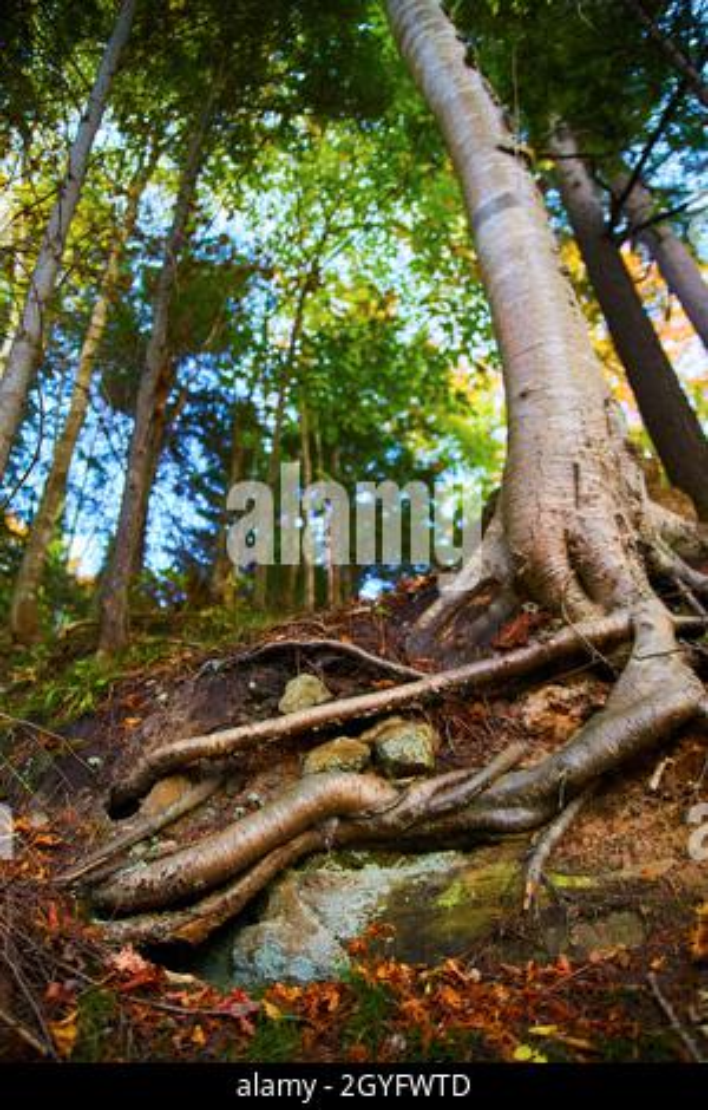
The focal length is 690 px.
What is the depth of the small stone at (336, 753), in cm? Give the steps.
Edge pixels: (304, 758), (370, 754)
Actual size ≈ 33.5 cm
Size in the image = √((370 - 304)² + (758 - 754)²) = 66 px
Depth = focal length × actual size / size in the image = 690 × 33.5 / 66 = 350.2 cm
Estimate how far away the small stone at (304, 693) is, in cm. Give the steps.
Edge pixels: (277, 708), (330, 691)
Actual size ≈ 31.8 cm
Size in the image = √((330 - 277)² + (708 - 691)²) = 56 px
Depth = focal length × actual size / size in the image = 690 × 31.8 / 56 = 391.8 cm
